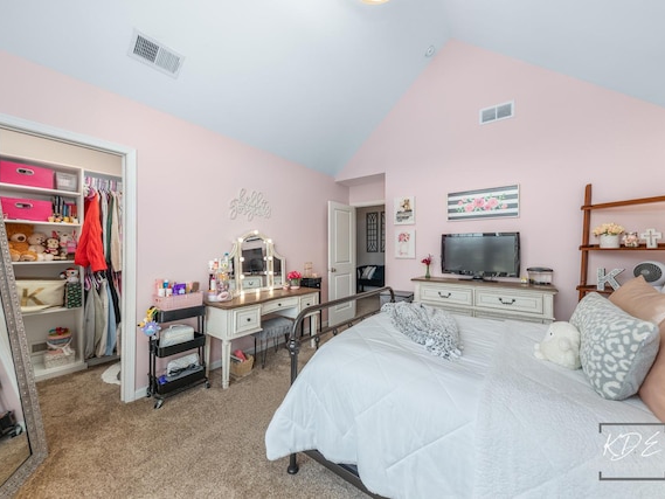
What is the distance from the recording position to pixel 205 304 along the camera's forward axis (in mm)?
2632

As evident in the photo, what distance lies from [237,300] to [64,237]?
1925 mm

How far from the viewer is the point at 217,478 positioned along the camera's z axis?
4.98 ft

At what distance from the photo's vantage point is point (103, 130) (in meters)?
2.12

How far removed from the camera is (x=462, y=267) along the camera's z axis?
11.2 feet

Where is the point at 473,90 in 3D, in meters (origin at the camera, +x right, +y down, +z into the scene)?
(1.70, -1.92, 3.42)

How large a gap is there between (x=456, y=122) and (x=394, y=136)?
0.80 m

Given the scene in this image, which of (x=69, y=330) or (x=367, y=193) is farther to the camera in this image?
(x=367, y=193)

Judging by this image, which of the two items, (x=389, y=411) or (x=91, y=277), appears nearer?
(x=389, y=411)

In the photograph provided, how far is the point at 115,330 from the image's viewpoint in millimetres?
2965

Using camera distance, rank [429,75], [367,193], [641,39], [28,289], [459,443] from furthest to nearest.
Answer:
[367,193] > [429,75] > [28,289] > [641,39] > [459,443]

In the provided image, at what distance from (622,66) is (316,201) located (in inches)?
130

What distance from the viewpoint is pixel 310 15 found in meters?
2.30

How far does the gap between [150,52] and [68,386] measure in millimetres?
2909

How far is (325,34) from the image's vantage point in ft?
8.20

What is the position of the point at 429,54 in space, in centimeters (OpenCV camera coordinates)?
(119, -241, 348)

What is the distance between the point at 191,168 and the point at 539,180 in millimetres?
3655

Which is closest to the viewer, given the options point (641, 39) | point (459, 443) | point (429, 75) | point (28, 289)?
point (459, 443)

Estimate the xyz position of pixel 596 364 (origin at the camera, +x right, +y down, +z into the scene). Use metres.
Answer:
(1.01, 0.44, 1.10)

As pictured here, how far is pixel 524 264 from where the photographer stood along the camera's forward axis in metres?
3.22

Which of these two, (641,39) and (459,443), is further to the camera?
(641,39)

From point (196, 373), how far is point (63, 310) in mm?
1571

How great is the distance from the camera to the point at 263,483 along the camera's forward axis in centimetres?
150
